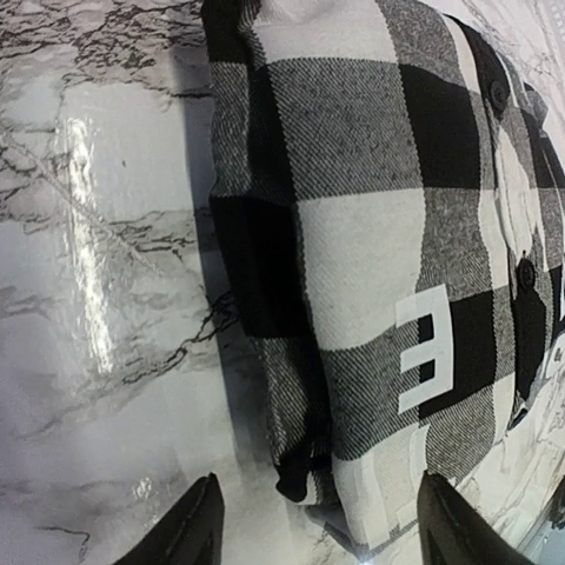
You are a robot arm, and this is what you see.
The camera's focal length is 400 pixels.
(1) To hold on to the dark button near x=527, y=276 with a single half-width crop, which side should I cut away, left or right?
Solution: Left
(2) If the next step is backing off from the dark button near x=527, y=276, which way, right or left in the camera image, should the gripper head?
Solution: Left
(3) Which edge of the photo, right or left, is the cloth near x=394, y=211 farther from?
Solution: Left
